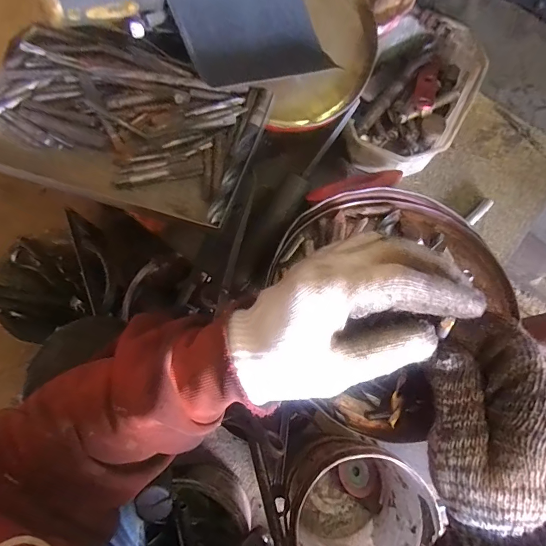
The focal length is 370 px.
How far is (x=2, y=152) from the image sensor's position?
1.093ft

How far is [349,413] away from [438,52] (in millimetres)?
415

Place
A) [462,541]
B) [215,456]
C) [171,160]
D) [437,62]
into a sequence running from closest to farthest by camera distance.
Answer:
[462,541]
[171,160]
[437,62]
[215,456]

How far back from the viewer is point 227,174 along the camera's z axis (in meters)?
0.334

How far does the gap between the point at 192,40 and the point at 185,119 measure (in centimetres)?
8.5

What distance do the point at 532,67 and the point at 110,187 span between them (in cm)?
45.1

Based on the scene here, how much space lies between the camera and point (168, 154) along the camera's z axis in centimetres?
34.6

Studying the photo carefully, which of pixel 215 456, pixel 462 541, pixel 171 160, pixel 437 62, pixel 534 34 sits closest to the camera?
pixel 462 541

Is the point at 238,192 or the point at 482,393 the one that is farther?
the point at 238,192

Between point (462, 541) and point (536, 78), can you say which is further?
point (536, 78)

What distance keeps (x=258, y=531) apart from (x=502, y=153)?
1.796 feet

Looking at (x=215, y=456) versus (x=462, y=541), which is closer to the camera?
(x=462, y=541)

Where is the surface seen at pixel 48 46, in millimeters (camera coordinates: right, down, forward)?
(-213, -214, 365)

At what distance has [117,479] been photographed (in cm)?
25.1

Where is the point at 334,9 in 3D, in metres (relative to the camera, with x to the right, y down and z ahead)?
(0.065, -0.279, 0.414)

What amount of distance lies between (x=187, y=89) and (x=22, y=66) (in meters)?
0.153

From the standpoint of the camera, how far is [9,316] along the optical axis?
0.519m

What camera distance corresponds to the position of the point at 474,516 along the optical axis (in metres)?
0.206

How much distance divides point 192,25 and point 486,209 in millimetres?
365

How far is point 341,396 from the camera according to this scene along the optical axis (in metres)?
0.296

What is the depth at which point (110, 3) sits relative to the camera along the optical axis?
33.7 centimetres

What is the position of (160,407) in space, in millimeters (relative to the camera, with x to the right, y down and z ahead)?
(-70, 85, 227)

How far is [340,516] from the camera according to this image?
0.621 meters
